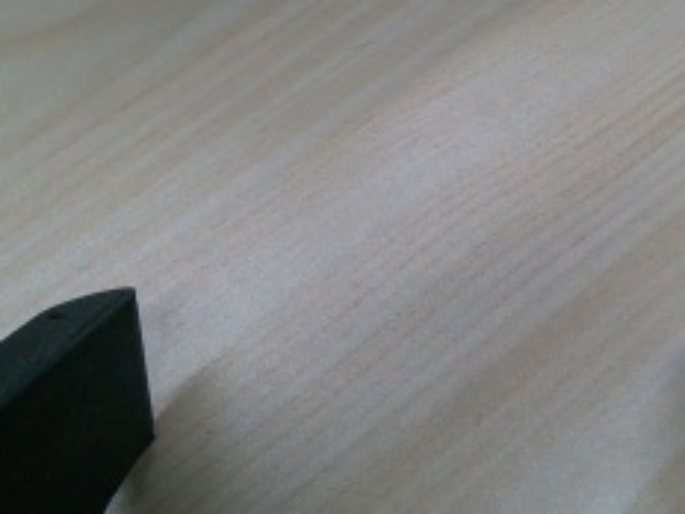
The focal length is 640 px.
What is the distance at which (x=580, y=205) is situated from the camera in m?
0.17

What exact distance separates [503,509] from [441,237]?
68 millimetres

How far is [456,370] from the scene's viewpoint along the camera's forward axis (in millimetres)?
152

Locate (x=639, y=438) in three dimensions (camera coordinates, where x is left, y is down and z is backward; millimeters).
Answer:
(-70, 43, -144)

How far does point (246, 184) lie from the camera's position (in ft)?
0.59

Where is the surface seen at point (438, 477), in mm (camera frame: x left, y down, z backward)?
(-22, 50, -144)

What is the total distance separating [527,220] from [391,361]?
0.174 feet

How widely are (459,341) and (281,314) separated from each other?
0.04 meters

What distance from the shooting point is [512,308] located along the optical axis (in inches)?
6.19

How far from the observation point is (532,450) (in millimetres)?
145

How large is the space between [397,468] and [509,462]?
1.02 inches

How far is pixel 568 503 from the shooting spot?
0.14 metres

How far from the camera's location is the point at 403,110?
189 mm

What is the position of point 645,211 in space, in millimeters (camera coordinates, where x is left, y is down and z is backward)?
(-82, -12, -168)

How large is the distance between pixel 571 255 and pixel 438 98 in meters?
0.06

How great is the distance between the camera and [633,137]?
0.18m

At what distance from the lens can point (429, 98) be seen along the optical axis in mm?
191

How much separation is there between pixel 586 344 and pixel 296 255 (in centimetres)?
7.7
